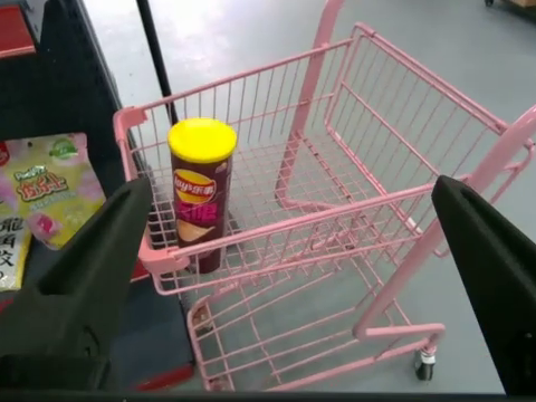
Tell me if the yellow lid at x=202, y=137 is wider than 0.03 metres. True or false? True.
